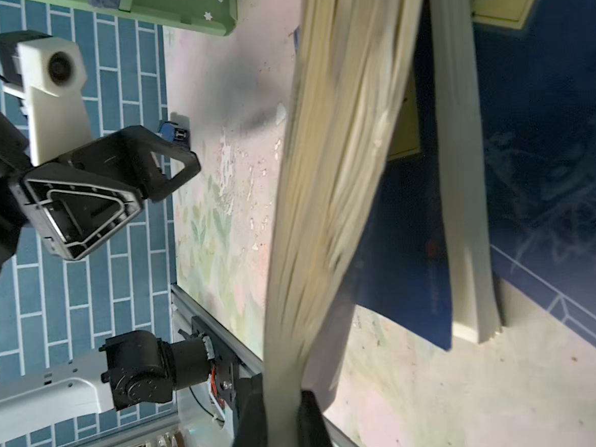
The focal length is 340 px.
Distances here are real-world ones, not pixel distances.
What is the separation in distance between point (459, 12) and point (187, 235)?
1.852 ft

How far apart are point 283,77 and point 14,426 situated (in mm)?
451

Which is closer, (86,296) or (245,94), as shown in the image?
(245,94)

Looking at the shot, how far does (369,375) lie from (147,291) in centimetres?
65.3

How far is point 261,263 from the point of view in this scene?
37.5cm

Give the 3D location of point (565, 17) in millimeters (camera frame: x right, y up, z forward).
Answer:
(95, 69, 127)

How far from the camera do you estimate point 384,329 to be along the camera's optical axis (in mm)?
227

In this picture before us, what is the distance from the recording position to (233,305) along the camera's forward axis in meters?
0.460

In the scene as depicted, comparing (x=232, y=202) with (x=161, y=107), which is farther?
(x=161, y=107)

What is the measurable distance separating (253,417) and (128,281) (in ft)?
2.477

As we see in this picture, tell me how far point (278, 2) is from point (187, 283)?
0.498 metres

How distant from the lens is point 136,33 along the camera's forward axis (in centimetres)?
72.2

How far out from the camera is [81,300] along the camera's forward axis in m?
0.694

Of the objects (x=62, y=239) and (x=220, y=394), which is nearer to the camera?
(x=62, y=239)

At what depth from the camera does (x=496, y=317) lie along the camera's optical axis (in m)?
0.162

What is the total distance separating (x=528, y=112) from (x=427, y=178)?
0.044 metres

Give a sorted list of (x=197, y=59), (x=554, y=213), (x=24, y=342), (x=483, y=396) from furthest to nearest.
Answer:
(x=24, y=342) → (x=197, y=59) → (x=483, y=396) → (x=554, y=213)

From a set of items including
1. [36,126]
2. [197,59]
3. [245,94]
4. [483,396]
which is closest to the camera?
[483,396]

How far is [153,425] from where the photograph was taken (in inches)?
30.48

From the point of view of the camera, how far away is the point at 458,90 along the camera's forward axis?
0.489ft

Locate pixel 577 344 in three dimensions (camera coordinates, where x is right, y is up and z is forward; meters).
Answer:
(0.108, -0.043, 0.142)

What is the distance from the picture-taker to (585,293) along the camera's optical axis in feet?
0.441

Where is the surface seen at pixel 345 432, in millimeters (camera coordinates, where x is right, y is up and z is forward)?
(35, -149, 270)
